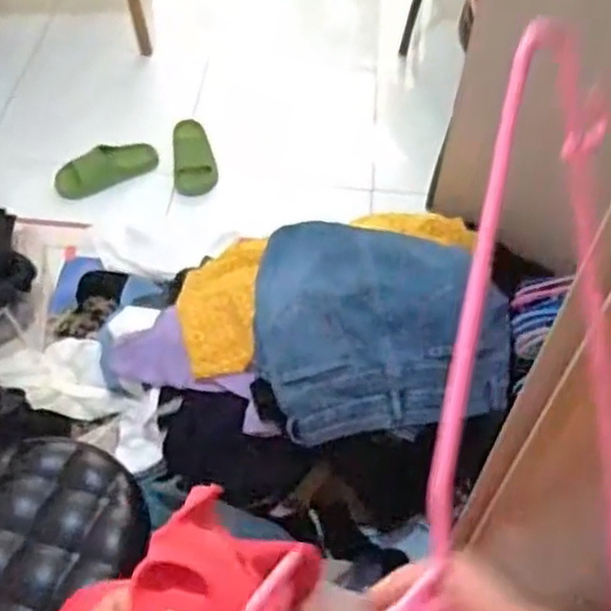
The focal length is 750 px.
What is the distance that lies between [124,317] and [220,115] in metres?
0.76

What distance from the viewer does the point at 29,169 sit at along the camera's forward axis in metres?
1.85

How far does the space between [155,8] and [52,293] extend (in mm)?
1161

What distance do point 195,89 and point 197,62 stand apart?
129mm

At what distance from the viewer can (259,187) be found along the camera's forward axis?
1.83m

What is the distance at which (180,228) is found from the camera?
5.843 feet

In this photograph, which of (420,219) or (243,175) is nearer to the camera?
(420,219)

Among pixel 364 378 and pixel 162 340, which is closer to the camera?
pixel 364 378

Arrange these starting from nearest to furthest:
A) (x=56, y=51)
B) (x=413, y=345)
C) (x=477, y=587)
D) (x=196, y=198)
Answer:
(x=477, y=587)
(x=413, y=345)
(x=196, y=198)
(x=56, y=51)

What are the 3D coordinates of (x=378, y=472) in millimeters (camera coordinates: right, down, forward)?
(114, 260, 1171)

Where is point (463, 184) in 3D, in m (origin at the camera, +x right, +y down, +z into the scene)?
(0.266, -0.204, 1.253)

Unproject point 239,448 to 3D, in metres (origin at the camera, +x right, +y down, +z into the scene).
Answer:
(-0.108, 0.235, 1.250)

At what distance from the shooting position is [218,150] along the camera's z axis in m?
1.89

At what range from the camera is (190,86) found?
199.6 centimetres

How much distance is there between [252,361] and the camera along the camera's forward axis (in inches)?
47.46

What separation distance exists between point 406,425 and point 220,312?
363mm

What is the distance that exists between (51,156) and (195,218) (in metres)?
0.40

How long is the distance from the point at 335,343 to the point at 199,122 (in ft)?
3.26

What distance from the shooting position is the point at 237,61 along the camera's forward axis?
2.10m

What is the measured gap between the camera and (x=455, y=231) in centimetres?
127.5

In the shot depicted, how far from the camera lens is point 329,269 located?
1191 millimetres

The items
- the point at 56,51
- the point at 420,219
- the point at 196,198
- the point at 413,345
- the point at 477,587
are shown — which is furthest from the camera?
the point at 56,51

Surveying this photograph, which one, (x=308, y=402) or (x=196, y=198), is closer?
(x=308, y=402)
